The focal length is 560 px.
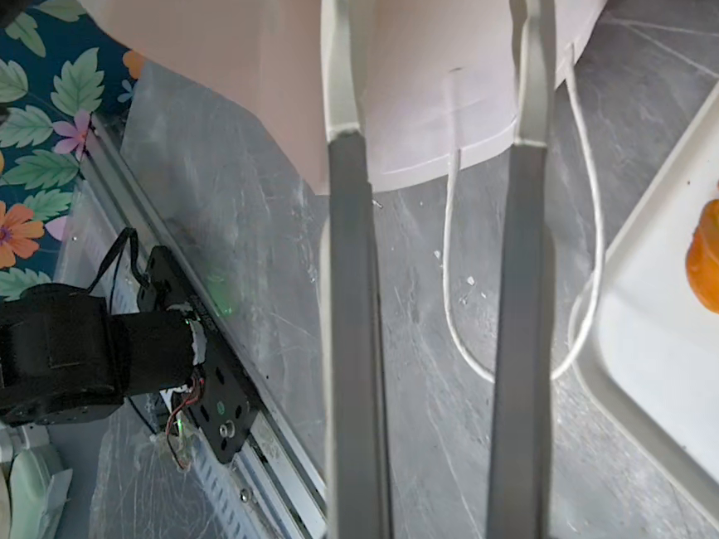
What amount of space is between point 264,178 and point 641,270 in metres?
0.297

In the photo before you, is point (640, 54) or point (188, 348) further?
point (188, 348)

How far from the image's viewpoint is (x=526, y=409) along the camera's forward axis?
0.255 ft

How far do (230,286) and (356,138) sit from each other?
40.4 cm

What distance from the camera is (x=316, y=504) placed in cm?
40.9

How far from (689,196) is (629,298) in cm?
4.9

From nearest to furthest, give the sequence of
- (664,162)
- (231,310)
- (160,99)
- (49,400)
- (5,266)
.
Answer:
(664,162), (49,400), (231,310), (160,99), (5,266)

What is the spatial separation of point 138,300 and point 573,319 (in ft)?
1.499

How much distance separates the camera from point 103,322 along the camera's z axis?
0.447 m

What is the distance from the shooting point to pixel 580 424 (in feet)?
0.851

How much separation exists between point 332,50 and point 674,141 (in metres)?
0.180

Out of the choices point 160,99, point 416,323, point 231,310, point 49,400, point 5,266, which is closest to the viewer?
point 416,323

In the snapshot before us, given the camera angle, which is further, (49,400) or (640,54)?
(49,400)

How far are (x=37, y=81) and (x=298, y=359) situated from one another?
1.475ft

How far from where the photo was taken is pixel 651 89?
229 millimetres

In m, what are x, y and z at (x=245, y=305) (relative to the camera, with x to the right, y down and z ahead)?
(-0.087, 0.027, 0.470)

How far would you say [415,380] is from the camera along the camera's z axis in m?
0.338

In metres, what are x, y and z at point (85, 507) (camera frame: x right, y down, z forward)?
(-0.312, 0.260, 0.711)

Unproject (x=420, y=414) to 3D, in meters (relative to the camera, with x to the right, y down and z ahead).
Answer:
(0.039, 0.081, 0.336)

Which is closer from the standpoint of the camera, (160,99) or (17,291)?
(160,99)

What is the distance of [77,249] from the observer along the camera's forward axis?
0.731 metres

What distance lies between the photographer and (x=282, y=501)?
43.8 cm

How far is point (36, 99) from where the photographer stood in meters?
0.656
